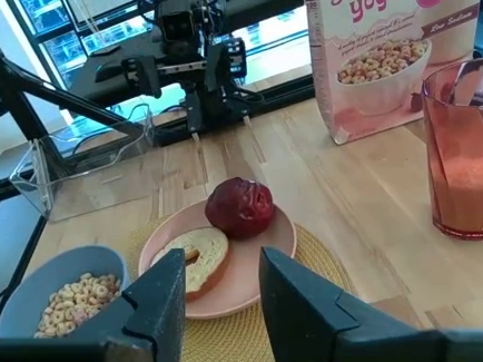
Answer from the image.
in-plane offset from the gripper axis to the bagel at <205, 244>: Right: 1.0 centimeters, then down: 15.2 centimeters.
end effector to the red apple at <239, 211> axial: 30.1 centimeters.
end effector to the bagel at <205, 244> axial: 30.7 centimeters.
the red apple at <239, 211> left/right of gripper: Right.
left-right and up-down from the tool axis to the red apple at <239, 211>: Right: 4.9 centimeters, then down: 10.5 centimeters.
